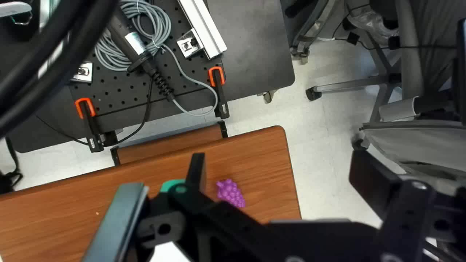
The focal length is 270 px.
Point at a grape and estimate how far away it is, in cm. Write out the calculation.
Pixel: (231, 193)
Edges: (217, 197), (241, 192)
Size in the image = √((241 − 217)² + (197 − 192)²) = 25 px
Physical size ≈ 5.0 cm
Distance = focal length × physical size / size in the image = 270 × 5.0 / 25 = 54.0 cm
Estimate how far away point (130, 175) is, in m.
0.54
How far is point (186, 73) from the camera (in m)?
0.56
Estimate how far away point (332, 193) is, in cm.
156.1
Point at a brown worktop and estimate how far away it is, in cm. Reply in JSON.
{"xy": [262, 163], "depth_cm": 57.2}
